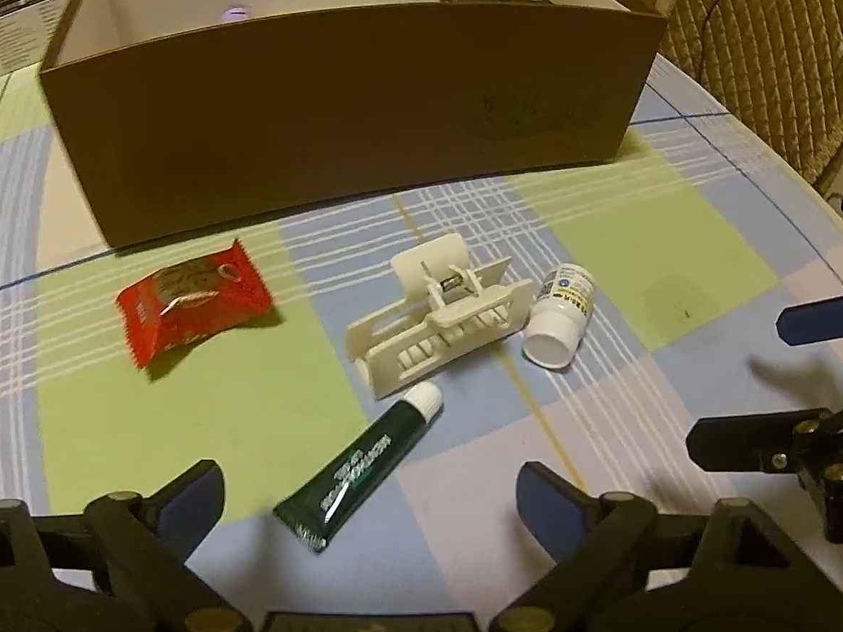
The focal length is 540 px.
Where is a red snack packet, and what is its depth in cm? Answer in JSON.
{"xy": [192, 311], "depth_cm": 23.1}
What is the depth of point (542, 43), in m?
0.24
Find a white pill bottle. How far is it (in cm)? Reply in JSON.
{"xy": [562, 317], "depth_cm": 22.6}
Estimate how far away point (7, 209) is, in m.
0.29
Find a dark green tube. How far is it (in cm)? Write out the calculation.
Pixel: (361, 475)
Edge pixels: (293, 534), (439, 389)
Size in pixels = √((439 − 293)² + (534 − 389)²) = 206 px
Actual size ≈ 8.2 cm
Depth = focal length × actual size ÷ size in pixels = 540 × 8.2 ÷ 206 = 21.5 cm
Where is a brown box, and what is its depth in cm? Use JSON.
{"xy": [354, 105], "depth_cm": 24.5}
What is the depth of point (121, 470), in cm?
20.6
